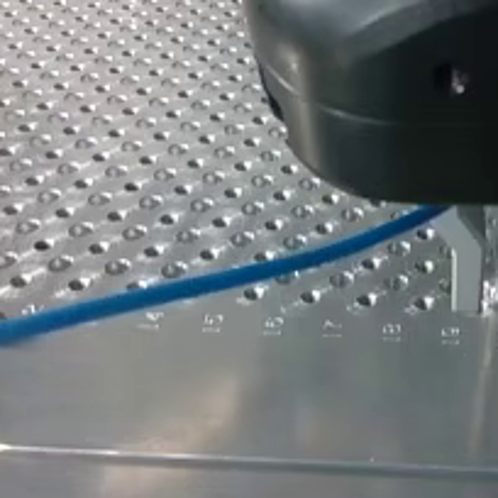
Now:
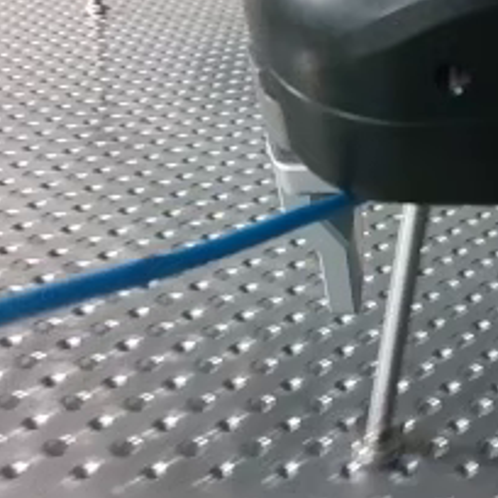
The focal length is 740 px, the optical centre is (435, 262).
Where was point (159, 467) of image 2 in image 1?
[316, 294]
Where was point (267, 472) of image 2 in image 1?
[407, 303]
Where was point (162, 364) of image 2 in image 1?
[314, 212]
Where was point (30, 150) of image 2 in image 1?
[191, 27]
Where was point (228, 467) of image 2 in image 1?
[373, 297]
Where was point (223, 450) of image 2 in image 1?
[369, 283]
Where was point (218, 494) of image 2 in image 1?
[367, 318]
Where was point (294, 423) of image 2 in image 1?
[430, 266]
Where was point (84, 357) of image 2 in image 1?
[248, 204]
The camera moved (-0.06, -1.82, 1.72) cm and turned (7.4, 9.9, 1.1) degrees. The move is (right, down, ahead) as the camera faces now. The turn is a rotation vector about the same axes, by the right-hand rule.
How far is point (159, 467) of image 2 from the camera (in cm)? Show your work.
In image 1: (316, 294)
Lens distortion: small
With the camera's turn undone = (316, 294) rotated by (-7.4, -9.9, -1.1) degrees = (178, 398)
Shift in y = 398 - 467 = -69 px
Pixels from centre = 398 - 262 = 136 px
Depth = (focal length * move down - pixels from centre * move ahead) / shift = (740 * (-1.82) - 136 * 1.72) / (-69) = (-1346.8 - 233.92) / (-69) = -1580.72 / (-69) = 22.9 cm
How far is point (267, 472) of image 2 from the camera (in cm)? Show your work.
In image 1: (407, 303)
Lens distortion: small
With the camera's turn undone = (407, 303) rotated by (-7.4, -9.9, -1.1) degrees = (277, 404)
Shift in y = 404 - 472 = -68 px
Pixels from centre = 404 - 262 = 142 px
Depth = (focal length * move down - pixels from centre * move ahead) / shift = (740 * (-1.82) - 142 * 1.72) / (-68) = (-1346.8 - 244.24) / (-68) = -1591.04 / (-68) = 23.4 cm
